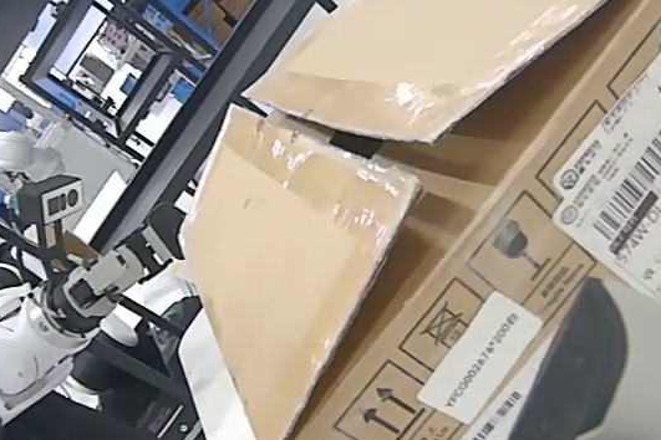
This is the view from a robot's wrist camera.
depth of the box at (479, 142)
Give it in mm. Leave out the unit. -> 236
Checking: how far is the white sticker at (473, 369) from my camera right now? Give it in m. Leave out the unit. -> 0.240
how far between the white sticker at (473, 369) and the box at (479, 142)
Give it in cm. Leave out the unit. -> 9.1
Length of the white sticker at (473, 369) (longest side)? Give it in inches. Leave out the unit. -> 2.1
